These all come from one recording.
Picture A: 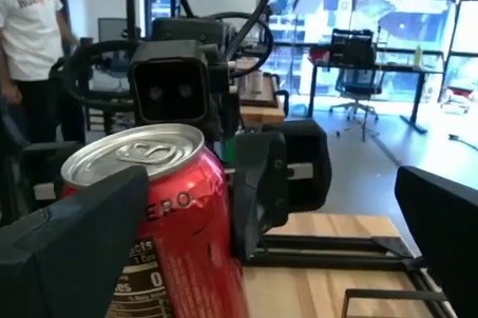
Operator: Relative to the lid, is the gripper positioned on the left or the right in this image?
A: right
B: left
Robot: A: right
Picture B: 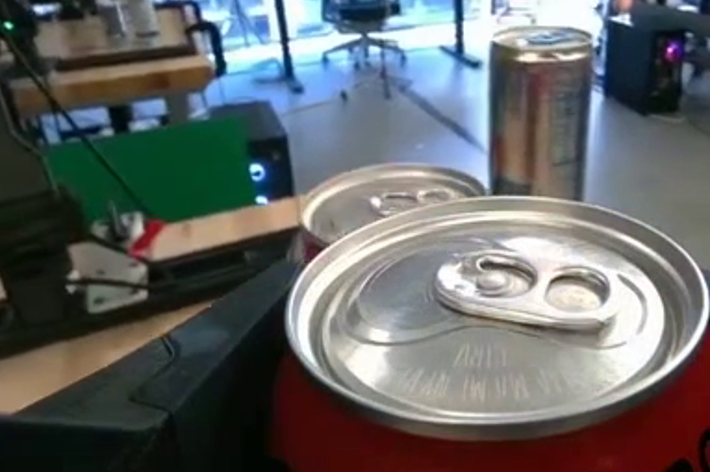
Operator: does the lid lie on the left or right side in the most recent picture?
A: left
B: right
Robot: B: right
